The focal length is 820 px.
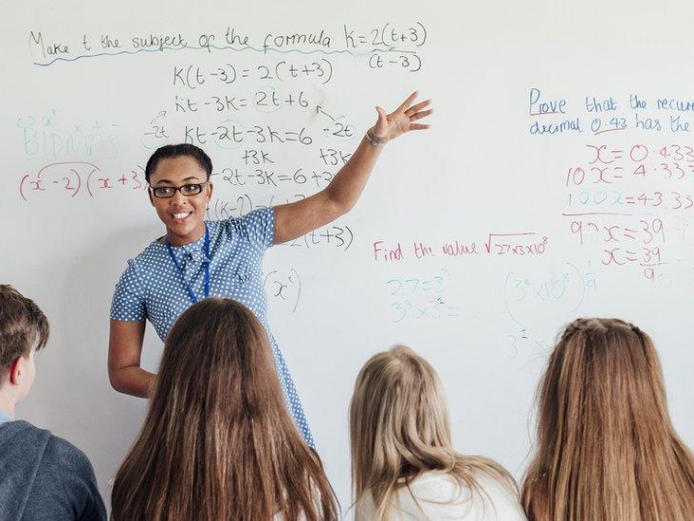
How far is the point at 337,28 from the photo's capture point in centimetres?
248

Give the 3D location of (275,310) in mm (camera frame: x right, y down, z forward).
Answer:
(-215, 151, 2472)

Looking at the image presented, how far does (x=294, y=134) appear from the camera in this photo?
247 cm

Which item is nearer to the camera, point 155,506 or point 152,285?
point 155,506

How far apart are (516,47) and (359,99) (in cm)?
51

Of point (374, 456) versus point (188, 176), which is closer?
point (374, 456)

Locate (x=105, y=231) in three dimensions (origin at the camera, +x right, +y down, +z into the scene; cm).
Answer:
(-72, -9, 247)

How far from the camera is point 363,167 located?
2.23m

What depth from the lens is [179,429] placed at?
146 cm

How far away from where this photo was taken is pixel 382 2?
8.16 feet

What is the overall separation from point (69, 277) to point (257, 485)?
128 cm

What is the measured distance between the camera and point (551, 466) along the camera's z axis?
158cm

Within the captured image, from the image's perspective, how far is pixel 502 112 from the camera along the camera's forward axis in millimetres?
2498

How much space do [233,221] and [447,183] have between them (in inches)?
26.0

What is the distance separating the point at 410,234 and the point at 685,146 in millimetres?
907

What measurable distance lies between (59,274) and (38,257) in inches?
3.1

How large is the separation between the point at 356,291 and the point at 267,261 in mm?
280

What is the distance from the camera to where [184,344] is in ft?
4.93

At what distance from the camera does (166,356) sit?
152 cm

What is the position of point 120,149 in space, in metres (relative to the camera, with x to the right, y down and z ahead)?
(-0.67, -0.33, 2.46)
